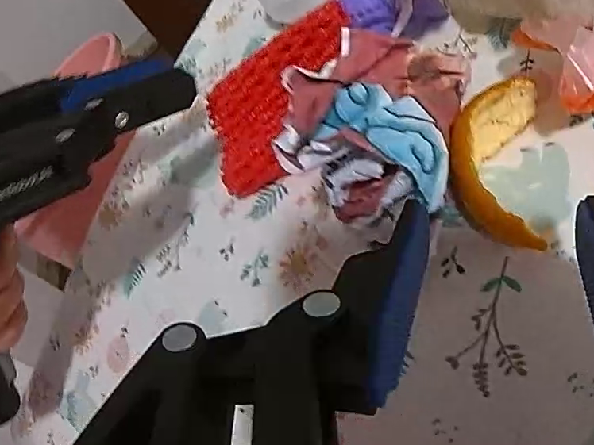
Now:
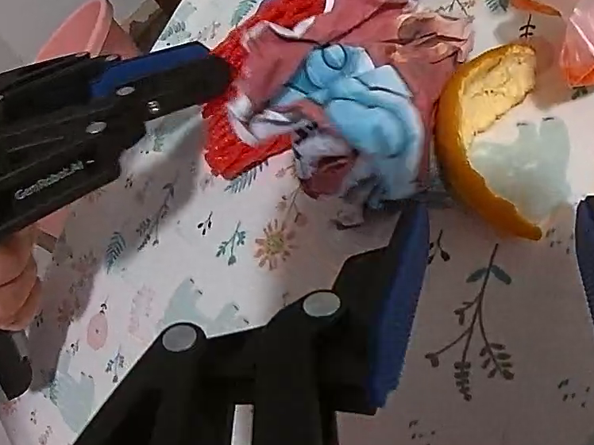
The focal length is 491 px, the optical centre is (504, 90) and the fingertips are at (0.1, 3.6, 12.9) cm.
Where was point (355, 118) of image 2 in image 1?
[393, 141]
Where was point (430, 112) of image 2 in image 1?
[448, 137]
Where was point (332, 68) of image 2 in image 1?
[357, 104]
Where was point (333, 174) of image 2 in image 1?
[369, 197]
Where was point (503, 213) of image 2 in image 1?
[511, 227]
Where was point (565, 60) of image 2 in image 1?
[564, 91]
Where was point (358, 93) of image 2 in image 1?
[390, 121]
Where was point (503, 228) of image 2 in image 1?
[510, 240]
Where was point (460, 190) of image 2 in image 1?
[471, 209]
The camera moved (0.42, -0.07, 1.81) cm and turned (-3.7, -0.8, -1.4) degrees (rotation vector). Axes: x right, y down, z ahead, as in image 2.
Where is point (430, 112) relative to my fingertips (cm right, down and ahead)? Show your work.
In image 1: (448, 137)
Lens distortion: too large to triangulate
Estimated depth ≈ 14.0 cm
Right of the camera = (x - centre x) · depth / focal length = (430 - 504) · 14.0 / 491 = -2.1 cm
Down from the camera = (y - centre y) · depth / focal length = (112 - 90) · 14.0 / 491 = 0.6 cm
From the fingertips = (right, down, depth) - fingertips = (-2.1, 0.6, 14.0) - (0.1, 3.6, 12.9) = (-2.2, -3.0, 1.1) cm
If I closed now, would that point be between the fingertips? no
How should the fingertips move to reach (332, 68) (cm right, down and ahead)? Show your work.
In image 1: (357, 104)
Lens distortion: too large to triangulate
Estimated depth ≈ 13.2 cm
Right of the camera ≈ -4.9 cm
Down from the camera ≈ -0.6 cm
From the fingertips = (right, down, depth) - fingertips = (-4.9, -0.6, 13.2) - (0.1, 3.6, 12.9) = (-5.0, -4.2, 0.3) cm
If I closed now, would that point be between the fingertips? no
